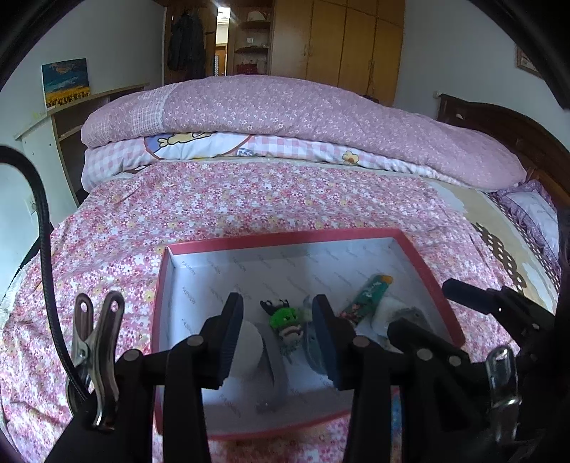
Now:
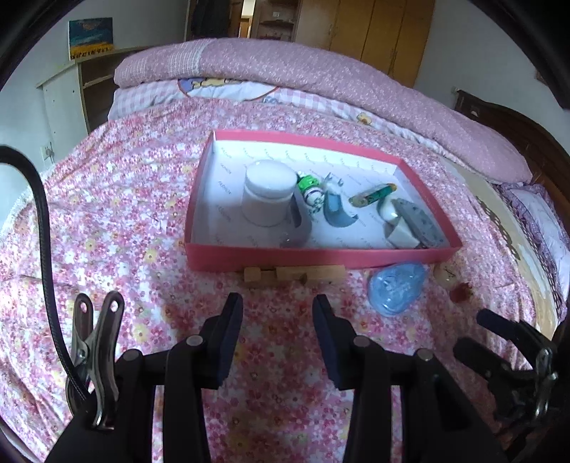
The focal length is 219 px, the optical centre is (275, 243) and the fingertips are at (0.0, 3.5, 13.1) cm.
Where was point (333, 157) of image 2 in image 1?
[317, 249]
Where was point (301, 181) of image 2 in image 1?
[274, 316]
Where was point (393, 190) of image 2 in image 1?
[388, 284]
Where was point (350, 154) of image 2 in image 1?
[337, 241]
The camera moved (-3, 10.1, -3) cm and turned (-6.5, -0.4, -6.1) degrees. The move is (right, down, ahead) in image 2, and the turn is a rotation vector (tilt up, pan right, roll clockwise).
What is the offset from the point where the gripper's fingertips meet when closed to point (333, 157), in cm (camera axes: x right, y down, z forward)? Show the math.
In image 1: (317, 249)
Lens distortion: too large to triangulate
Estimated depth: about 27.5 cm
Right of the camera: about 7.9 cm
Down from the camera: about -11.8 cm
Offset = (right, down, depth) - fingertips = (7.9, -11.8, 27.5) - (0.0, 3.5, 13.1) = (7.9, -15.3, 14.4) cm
Between the fingers? no
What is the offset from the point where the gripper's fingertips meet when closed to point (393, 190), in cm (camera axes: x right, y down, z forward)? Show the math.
In image 1: (388, 284)
Lens distortion: too large to triangulate
Estimated depth: about 24.1 cm
Right of the camera: about 14.7 cm
Down from the camera: about -6.8 cm
Offset = (right, down, depth) - fingertips = (14.7, -6.8, 24.1) - (0.0, 3.5, 13.1) = (14.7, -10.3, 11.0) cm
Between the fingers? no
